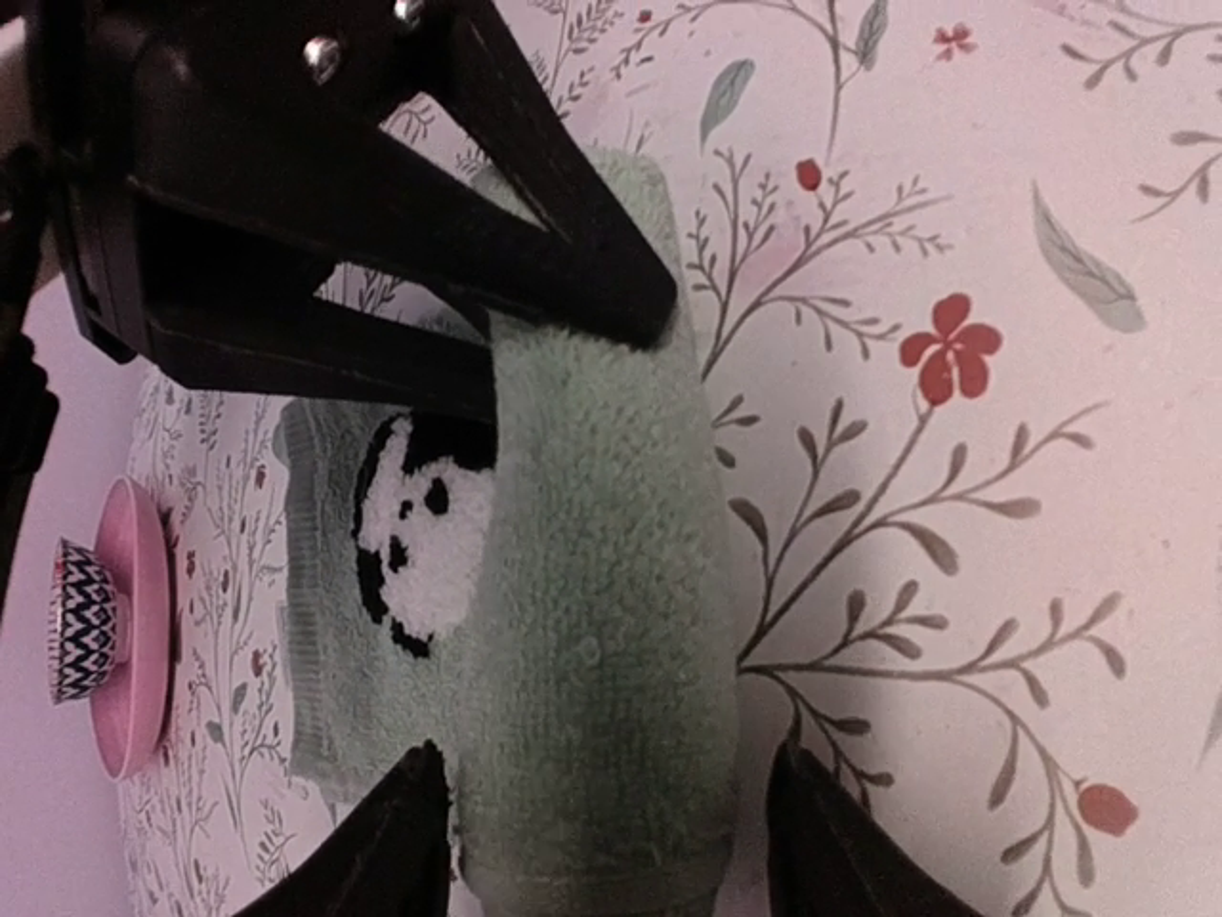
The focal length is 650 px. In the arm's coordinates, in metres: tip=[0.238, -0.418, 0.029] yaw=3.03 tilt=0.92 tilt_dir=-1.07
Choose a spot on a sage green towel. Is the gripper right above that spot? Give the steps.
Sage green towel: pixel (600, 715)
Where the gripper would land: (608, 778)
Offset right in the picture ~ 0.007 m
Offset up in the picture ~ 0.013 m
Picture right, in the arm's axes = (cos(yaw), sin(yaw)) = (cos(3.03), sin(3.03)) = (-0.994, 0.111)
Picture up, in the arm's axes = (-sin(yaw), cos(yaw)) = (-0.111, -0.994)
Move = offset right * picture right + offset up * picture up = 0.007 * (-0.994, 0.111) + 0.013 * (-0.111, -0.994) = (-0.008, -0.012) m
Goal = tip + move = (0.238, -0.418) + (-0.008, -0.012) = (0.230, -0.430) m
Length of the move = sqrt((-0.008)**2 + (-0.012)**2) = 0.014 m
Lined up (within 0.02 m)? 0.014 < 0.02, so yes
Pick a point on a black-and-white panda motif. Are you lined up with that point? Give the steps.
Black-and-white panda motif: pixel (422, 495)
Where the gripper would land: (608, 778)
Offset right in the picture ~ -0.056 m
Offset up in the picture ~ 0.053 m
Picture right, in the arm's axes = (cos(yaw), sin(yaw)) = (cos(3.03), sin(3.03)) = (-0.994, 0.111)
Picture up, in the arm's axes = (-sin(yaw), cos(yaw)) = (-0.111, -0.994)
Move = offset right * picture right + offset up * picture up = -0.056 * (-0.994, 0.111) + 0.053 * (-0.111, -0.994) = (0.050, -0.059) m
Goal = tip + move = (0.238, -0.418) + (0.050, -0.059) = (0.288, -0.477) m
Length of the move = sqrt(0.050**2 + (-0.059)**2) = 0.077 m
Lined up (within 0.02 m)? 0.077 >= 0.02, so no
